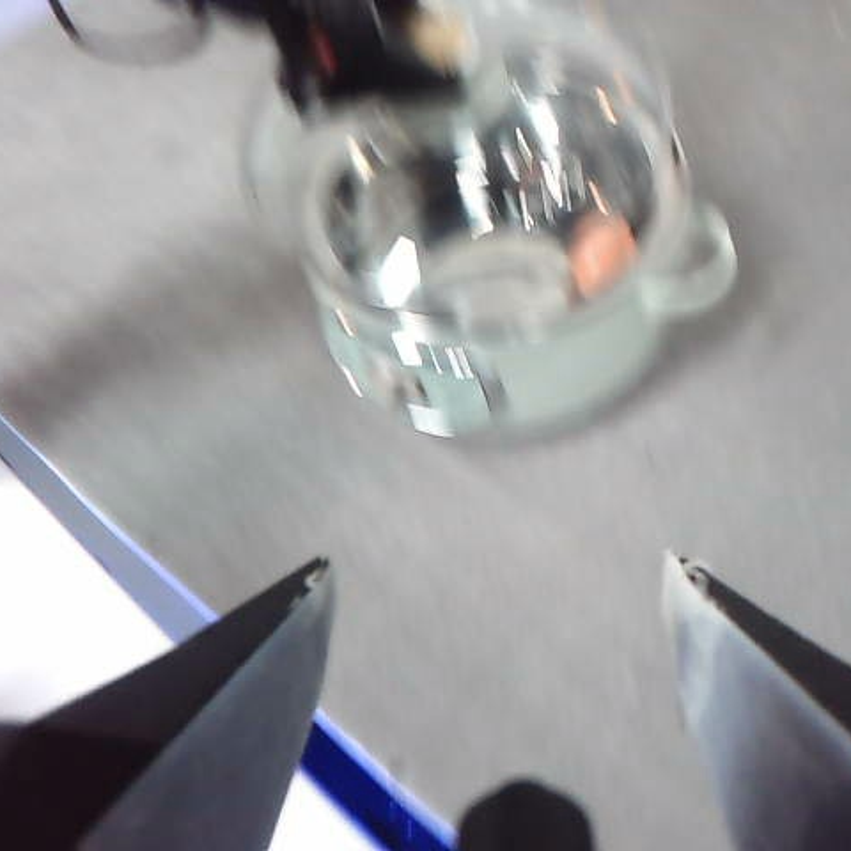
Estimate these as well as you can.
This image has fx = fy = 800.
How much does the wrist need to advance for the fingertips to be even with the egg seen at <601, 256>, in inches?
16.3 inches
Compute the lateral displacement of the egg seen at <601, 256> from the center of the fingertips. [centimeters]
5.9 centimeters right
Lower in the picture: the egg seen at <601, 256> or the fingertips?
the fingertips
